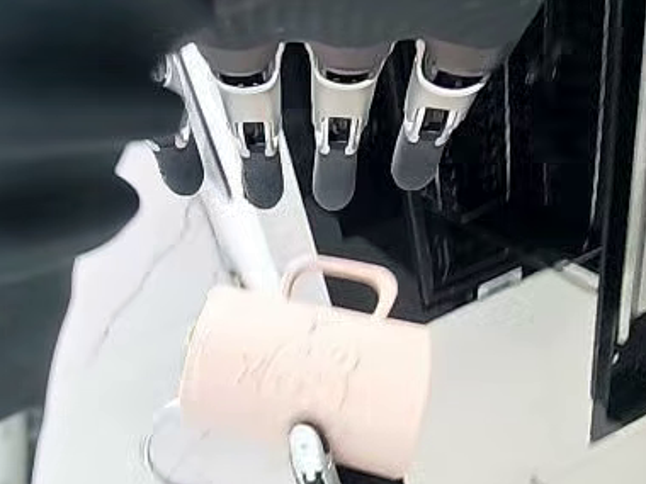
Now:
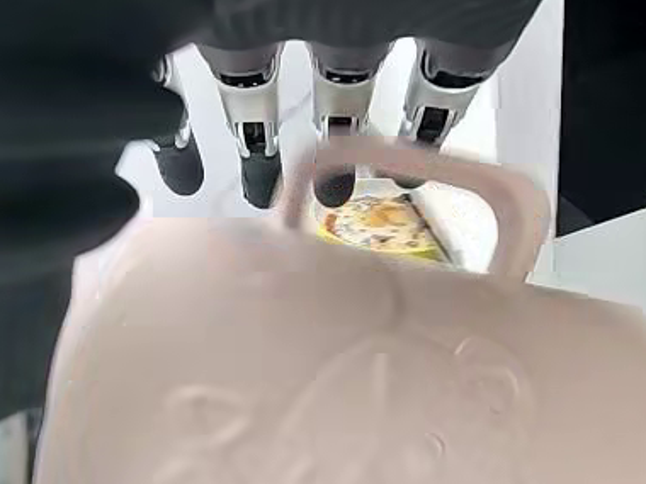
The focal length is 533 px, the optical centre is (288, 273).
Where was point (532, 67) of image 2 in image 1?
[298, 255]
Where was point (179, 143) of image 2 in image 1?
on the gripper
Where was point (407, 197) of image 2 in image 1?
hidden
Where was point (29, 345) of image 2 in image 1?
on the gripper
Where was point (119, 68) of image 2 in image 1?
on the gripper
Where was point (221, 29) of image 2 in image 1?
on the gripper
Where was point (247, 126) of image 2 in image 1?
on the gripper
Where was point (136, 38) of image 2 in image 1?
on the gripper
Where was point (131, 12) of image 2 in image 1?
on the gripper
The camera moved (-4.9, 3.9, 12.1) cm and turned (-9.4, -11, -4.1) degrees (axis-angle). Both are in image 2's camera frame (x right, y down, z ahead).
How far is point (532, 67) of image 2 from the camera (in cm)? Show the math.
Match in image 1: (298, 255)
Lens distortion: small
With the camera's turn undone = (298, 255) rotated by (9.4, 11, 4.1) degrees = (408, 169)
Disparity in x = 408 − 532 = -124 px
Pixels from centre = 408 − 288 = 120 px
Depth = (focal length × move right − pixels from centre × move ahead) / disparity = (533 × (-4.9) − 120 × 12.1) / (-124) = (-2611.7 − 1452) / (-124) = -4063.7 / (-124) = 32.8 cm
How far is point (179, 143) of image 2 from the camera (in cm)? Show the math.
Match in image 1: it moves with the camera, so can't triangulate
Depth ≈ 16.0 cm
